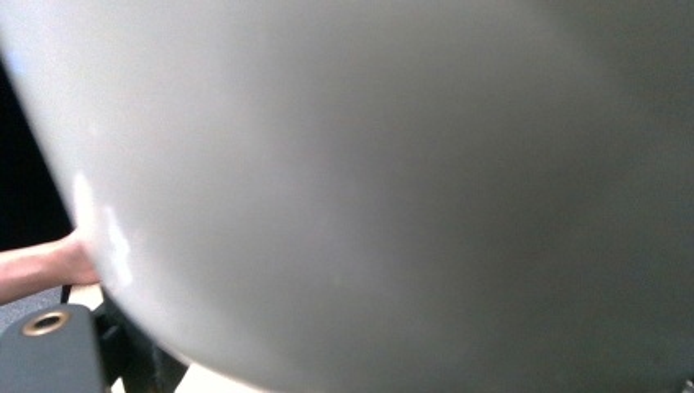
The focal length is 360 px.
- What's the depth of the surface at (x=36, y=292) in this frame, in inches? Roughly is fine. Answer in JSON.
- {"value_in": 14}
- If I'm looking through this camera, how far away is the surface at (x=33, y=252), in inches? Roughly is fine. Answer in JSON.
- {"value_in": 14}
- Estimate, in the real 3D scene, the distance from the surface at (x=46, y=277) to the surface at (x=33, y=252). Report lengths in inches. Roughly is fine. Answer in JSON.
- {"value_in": 1}
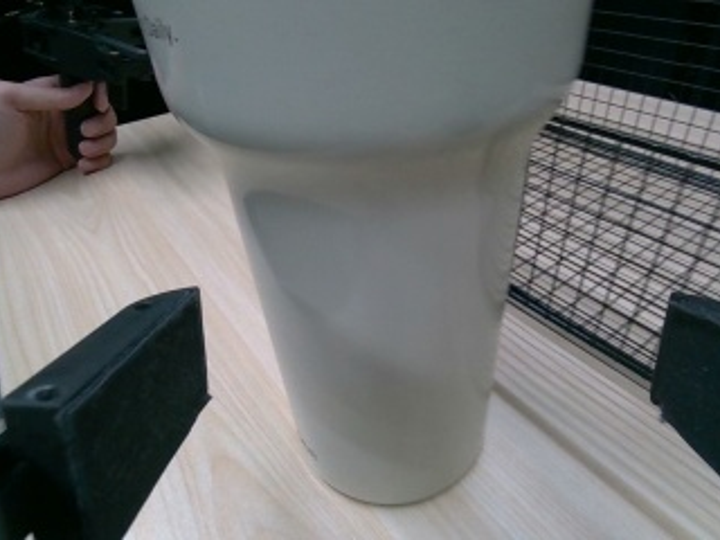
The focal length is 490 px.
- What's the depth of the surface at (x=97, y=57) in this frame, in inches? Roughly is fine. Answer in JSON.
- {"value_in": 14}
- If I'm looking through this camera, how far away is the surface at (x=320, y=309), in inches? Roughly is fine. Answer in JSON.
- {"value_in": 5}
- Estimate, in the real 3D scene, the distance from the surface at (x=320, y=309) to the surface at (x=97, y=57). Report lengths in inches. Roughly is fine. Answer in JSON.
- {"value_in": 13}
